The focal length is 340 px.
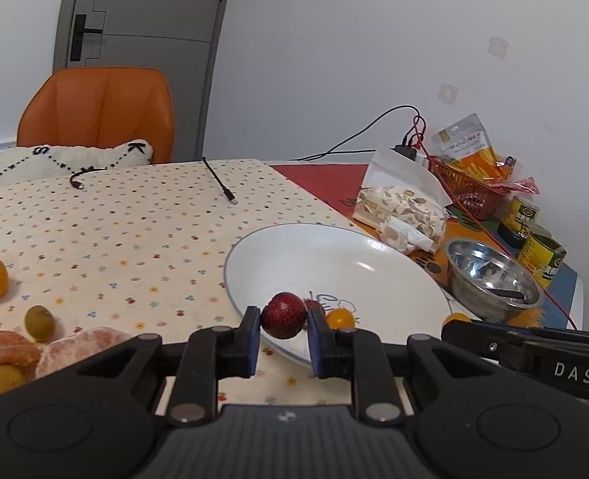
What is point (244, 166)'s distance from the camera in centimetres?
61.9

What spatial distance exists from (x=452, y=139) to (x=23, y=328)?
34.81 inches

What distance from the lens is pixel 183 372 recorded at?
7.5 cm

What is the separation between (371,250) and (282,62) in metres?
1.15

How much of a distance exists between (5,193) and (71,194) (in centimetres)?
11.8

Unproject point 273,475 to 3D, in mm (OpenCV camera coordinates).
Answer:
(-3, 38, 44)

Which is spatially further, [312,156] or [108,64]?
[108,64]

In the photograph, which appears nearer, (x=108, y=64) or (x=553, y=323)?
(x=553, y=323)

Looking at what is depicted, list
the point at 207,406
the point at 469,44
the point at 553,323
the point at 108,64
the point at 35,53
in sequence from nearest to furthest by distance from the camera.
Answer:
the point at 207,406, the point at 553,323, the point at 469,44, the point at 35,53, the point at 108,64

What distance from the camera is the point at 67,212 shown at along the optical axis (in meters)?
0.35

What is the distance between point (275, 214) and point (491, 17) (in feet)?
2.57

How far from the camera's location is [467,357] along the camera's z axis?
0.08m

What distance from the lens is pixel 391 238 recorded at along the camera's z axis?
442mm

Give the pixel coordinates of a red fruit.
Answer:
(284, 315)

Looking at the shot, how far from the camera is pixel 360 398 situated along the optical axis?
66 mm

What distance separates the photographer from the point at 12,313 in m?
0.20

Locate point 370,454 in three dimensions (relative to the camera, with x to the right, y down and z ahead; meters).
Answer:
(0.014, 0.037, 0.048)

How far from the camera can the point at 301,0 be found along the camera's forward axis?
3.547 ft
